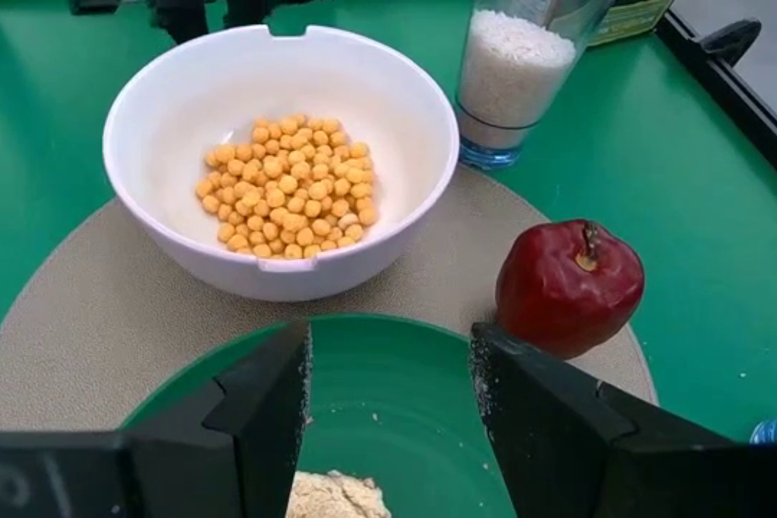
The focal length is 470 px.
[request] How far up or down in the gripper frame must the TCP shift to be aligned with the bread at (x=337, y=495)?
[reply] down by 11.0 cm
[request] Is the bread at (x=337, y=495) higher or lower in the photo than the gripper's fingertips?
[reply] lower
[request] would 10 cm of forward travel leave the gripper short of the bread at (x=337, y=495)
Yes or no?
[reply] no
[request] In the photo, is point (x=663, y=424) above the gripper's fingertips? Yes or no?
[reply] no
